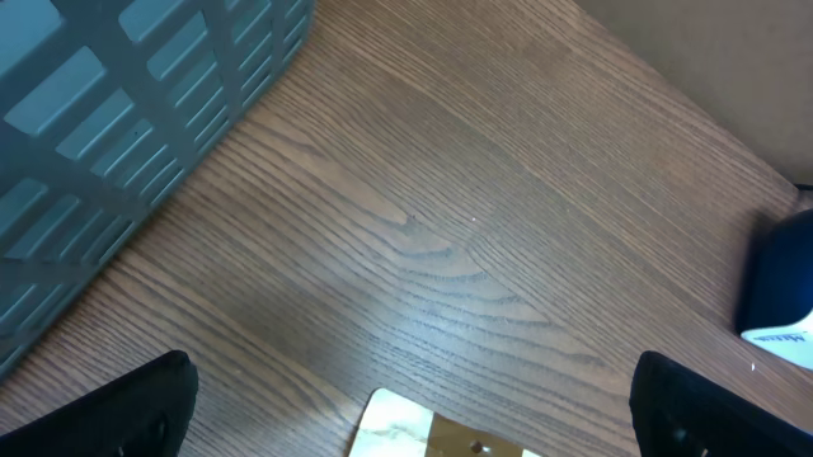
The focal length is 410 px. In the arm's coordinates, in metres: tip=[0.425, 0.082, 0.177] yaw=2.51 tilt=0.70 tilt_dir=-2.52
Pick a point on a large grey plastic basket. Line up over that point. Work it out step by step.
Large grey plastic basket: pixel (134, 75)
Spot straight below the gripper: (334, 334)
Gap right in the image ≈ -0.078 m
Gap up in the image ≈ 0.085 m
Image right, in the arm's axes = (cos(yaw), sin(yaw)) = (cos(2.51), sin(2.51)) = (-0.807, 0.590)
Image up, in the arm's axes = (-sin(yaw), cos(yaw)) = (-0.590, -0.807)
Move = gap right × image right + gap up × image up = -0.078 × (-0.807, 0.590) + 0.085 × (-0.590, -0.807) = (0.013, -0.115) m
Goal = tip + move = (0.425, 0.082) + (0.013, -0.115) = (0.438, -0.033) m
Length of the move = √(0.013² + (-0.115)²) = 0.116 m
Lined up already (within 0.02 m)? 0.116 ≥ 0.02, so no
